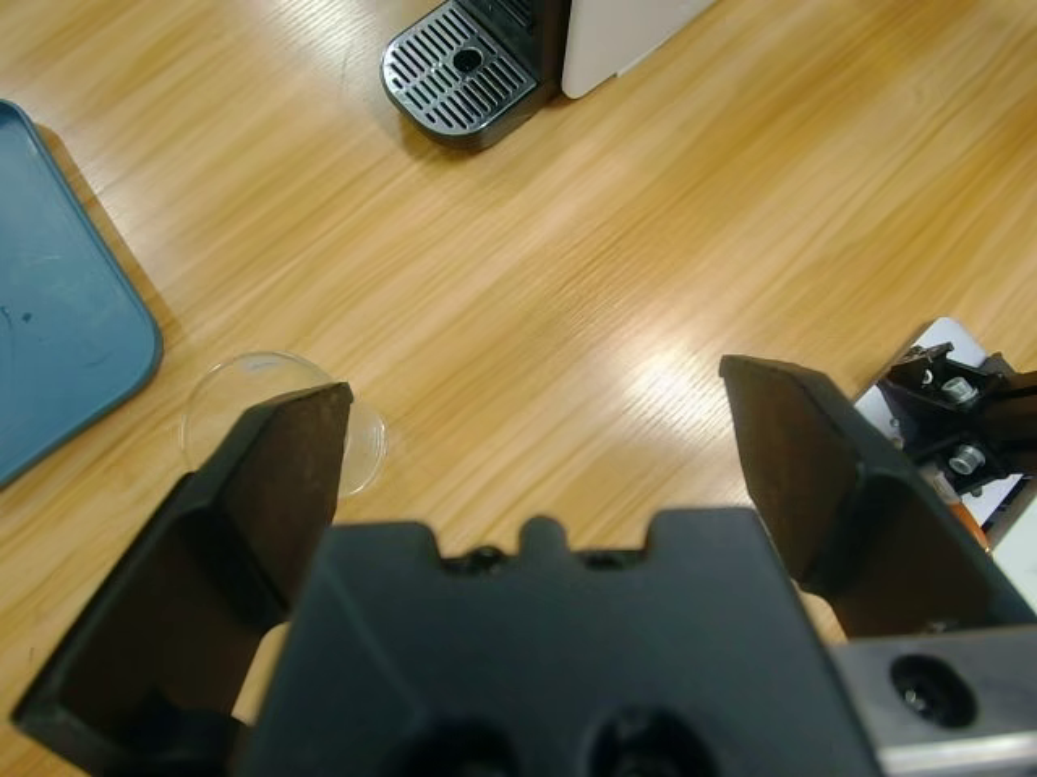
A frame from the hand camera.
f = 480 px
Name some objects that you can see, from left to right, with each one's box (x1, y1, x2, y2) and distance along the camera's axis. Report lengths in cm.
blue tray: [0, 100, 162, 487], 28.8 cm
black coffee machine: [381, 0, 570, 151], 29.8 cm

